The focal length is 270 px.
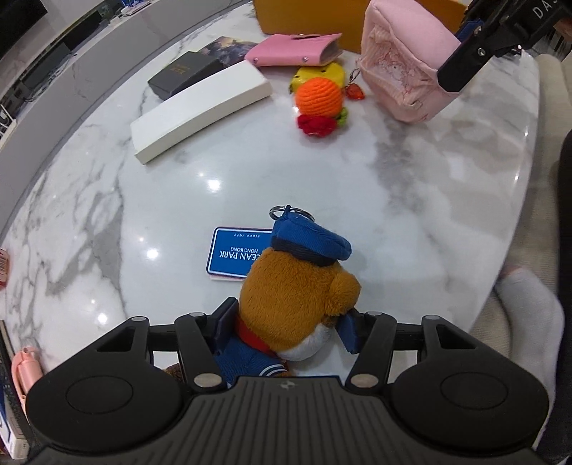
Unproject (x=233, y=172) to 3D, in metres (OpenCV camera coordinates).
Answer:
(-0.045, -0.054, 0.210)

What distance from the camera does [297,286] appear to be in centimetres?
11.8

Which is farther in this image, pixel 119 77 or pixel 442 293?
pixel 119 77

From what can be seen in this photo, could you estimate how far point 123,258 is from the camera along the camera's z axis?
204 mm

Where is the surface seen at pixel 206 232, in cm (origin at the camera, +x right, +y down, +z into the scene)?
(-6.2, -0.5, 19.7)

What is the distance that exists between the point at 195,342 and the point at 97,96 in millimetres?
1507

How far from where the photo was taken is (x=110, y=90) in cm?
100.3

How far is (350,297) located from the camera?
117 millimetres

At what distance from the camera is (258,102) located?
236 millimetres

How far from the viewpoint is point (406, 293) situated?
0.157 m

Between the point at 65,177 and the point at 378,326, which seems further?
the point at 65,177

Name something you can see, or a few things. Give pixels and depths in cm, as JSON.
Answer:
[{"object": "marble tabletop", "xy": [321, 171], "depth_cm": 19.5}, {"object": "brown plush bear keychain", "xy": [300, 285], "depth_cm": 11.8}]

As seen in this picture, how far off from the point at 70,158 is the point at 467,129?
0.493 meters

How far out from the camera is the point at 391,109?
7.68 inches

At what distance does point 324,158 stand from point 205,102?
13.0 centimetres

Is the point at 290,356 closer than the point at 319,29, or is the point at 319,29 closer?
the point at 290,356

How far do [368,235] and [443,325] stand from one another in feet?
0.315

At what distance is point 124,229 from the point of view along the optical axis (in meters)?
0.215
